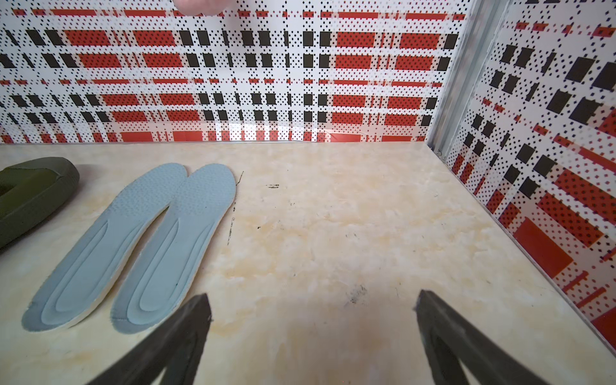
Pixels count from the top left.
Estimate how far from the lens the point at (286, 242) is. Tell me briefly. That's 27.1 centimeters.
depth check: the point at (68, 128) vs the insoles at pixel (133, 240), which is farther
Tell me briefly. It's the point at (68, 128).
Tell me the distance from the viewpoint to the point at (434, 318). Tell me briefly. It's about 8.4 centimeters away.
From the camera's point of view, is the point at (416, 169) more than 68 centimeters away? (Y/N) N
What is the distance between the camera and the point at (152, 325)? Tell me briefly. Its depth is about 19.5 centimeters.
